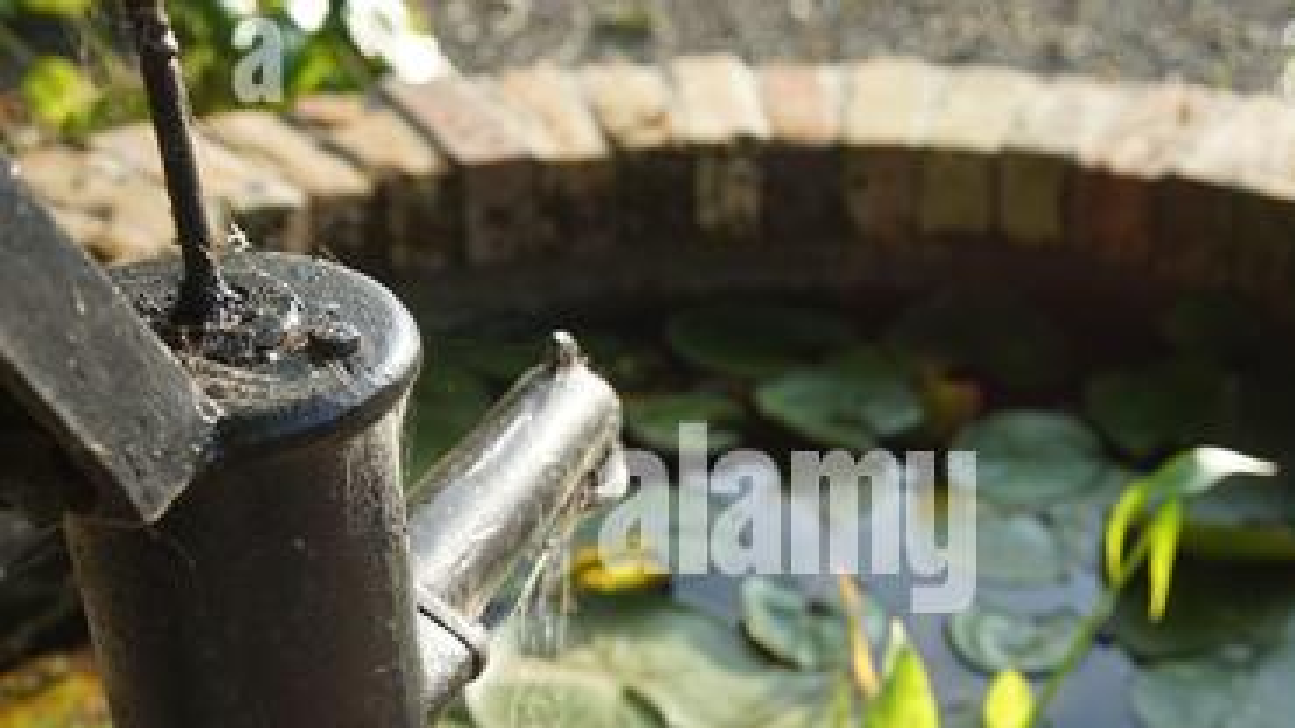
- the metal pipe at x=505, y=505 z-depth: 1.20 m
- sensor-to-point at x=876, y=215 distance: 2.22 m
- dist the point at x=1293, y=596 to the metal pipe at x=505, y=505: 0.89 m
